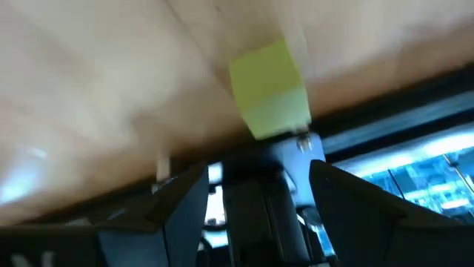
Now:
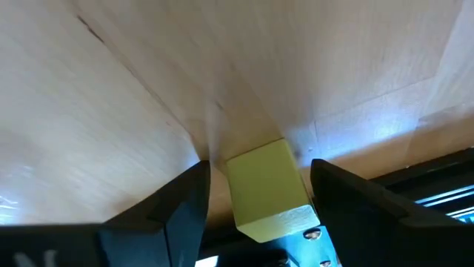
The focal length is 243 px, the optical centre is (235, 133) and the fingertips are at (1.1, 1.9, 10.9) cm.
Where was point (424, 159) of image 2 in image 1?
[413, 78]
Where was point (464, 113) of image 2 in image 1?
[447, 24]
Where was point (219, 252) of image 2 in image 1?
[222, 159]
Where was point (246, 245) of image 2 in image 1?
[244, 156]
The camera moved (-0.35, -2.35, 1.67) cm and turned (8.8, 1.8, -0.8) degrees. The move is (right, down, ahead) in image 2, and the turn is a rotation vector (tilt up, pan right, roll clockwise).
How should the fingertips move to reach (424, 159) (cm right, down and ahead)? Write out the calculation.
Match in image 1: (413, 78)
Lens distortion: small
With the camera's turn undone = (413, 78) rotated by (-8.8, -1.8, 0.8) degrees = (398, 119)
Disparity in y = 119 - 159 = -40 px
Pixels from centre = 119 - 133 = -14 px
Depth = (focal length * move down - pixels from centre * move ahead) / disparity = (243 * (-2.35) - (-14) * 1.67) / (-40) = (-571.05 - (-23.38)) / (-40) = -547.67 / (-40) = 13.7 cm
Right of the camera = (x - centre x) * depth / focal length = (424 - 235) * 13.7 / 243 = 10.7 cm
Down from the camera = (y - centre y) * depth / focal length = (159 - 133) * 13.7 / 243 = 1.5 cm
Offset = (right, down, depth) - fingertips = (10.7, 1.5, 13.7) - (1.1, 1.9, 10.9) = (9.6, -0.4, 2.8) cm
Would the fingertips close on that exact spot? no
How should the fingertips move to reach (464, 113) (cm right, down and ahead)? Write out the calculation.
Match in image 1: (447, 24)
Lens distortion: small
With the camera's turn undone = (447, 24) rotated by (-8.8, -1.8, 0.8) degrees = (425, 71)
Disparity in y = 71 - 113 = -42 px
Pixels from centre = 71 - 133 = -62 px
Depth = (focal length * move down - pixels from centre * move ahead) / disparity = (243 * (-2.35) - (-62) * 1.67) / (-42) = (-571.05 - (-103.54)) / (-42) = -467.51 / (-42) = 11.1 cm
Right of the camera = (x - centre x) * depth / focal length = (464 - 235) * 11.1 / 243 = 10.5 cm
Down from the camera = (y - centre y) * depth / focal length = (113 - 133) * 11.1 / 243 = -0.9 cm
Offset = (right, down, depth) - fingertips = (10.5, -0.9, 11.1) - (1.1, 1.9, 10.9) = (9.4, -2.8, 0.2) cm
Would the fingertips close on that exact spot? no
